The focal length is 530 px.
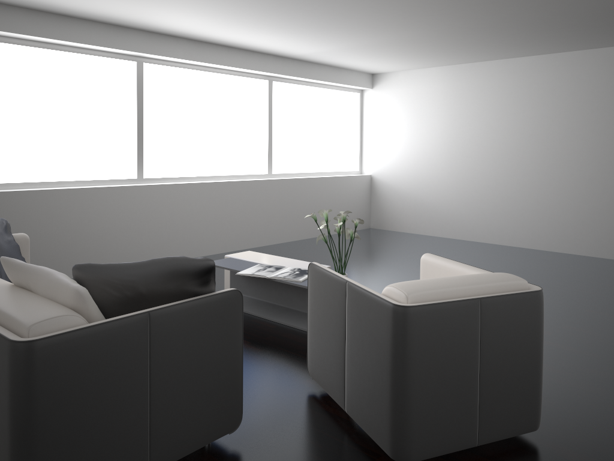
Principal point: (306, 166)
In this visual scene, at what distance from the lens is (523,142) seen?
693 cm

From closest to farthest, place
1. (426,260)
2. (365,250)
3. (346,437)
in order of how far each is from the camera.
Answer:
1. (346,437)
2. (426,260)
3. (365,250)

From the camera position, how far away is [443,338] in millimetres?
2060

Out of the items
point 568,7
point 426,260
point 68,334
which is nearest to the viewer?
point 68,334

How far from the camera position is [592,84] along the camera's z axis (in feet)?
20.8

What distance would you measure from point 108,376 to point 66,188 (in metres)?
3.71

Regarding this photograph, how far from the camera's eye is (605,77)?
6.25 meters

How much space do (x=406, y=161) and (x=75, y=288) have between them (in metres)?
6.75

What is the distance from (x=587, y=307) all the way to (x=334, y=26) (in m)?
3.40

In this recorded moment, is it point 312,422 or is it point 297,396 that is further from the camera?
point 297,396

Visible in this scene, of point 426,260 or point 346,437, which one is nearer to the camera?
point 346,437

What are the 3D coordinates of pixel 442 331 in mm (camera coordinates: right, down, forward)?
(527, 638, 2057)

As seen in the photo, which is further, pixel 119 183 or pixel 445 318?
pixel 119 183

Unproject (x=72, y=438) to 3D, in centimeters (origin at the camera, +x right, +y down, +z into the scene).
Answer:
(-76, 88, 171)

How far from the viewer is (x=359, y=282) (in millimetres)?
5033

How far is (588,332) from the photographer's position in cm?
368

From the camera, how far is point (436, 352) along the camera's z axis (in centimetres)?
205

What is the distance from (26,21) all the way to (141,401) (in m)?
4.04

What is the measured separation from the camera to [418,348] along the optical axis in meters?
2.02

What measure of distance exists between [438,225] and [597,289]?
3.03 m

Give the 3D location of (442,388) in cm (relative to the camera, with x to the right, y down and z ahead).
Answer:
(53, 86, 206)

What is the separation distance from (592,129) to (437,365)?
17.6ft

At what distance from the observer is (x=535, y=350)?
2246 mm
